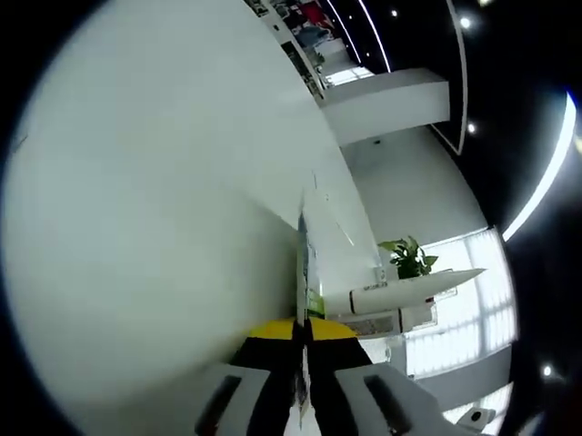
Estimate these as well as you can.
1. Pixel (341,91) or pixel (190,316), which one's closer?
Closer: pixel (190,316)
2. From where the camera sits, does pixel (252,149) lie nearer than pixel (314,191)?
yes
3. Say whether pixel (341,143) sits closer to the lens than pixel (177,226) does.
no
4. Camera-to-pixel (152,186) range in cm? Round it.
Its depth is about 6 cm.
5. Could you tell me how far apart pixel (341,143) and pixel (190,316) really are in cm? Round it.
281 cm or so.
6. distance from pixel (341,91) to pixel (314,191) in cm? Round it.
About 261 cm.
